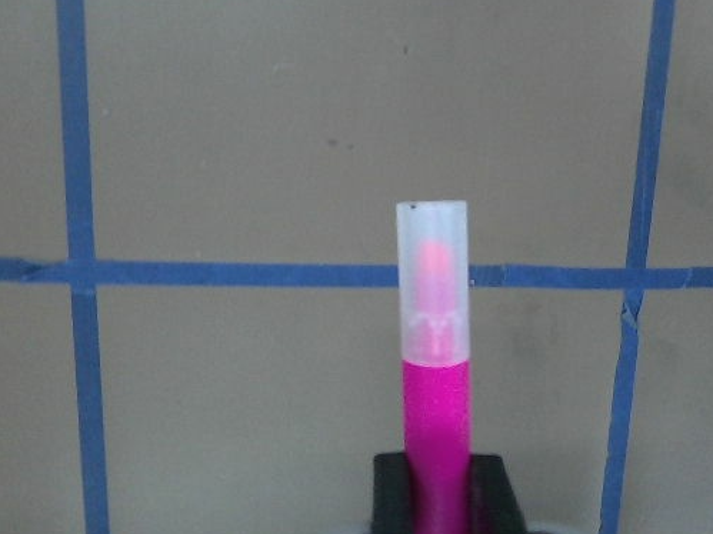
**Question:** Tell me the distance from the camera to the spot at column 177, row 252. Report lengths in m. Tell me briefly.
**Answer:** Approximately 0.280 metres.

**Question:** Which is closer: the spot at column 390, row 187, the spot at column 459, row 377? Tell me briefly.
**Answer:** The spot at column 459, row 377 sits closer.

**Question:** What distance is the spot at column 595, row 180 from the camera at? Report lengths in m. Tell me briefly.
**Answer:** Approximately 0.286 metres.

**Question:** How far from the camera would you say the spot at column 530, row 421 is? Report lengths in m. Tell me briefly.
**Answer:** Around 0.308 metres.

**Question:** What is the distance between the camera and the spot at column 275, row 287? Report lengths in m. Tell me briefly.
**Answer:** Estimated at 0.286 metres.

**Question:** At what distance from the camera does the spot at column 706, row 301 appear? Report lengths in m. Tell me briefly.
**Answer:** Somewhere near 0.302 metres.

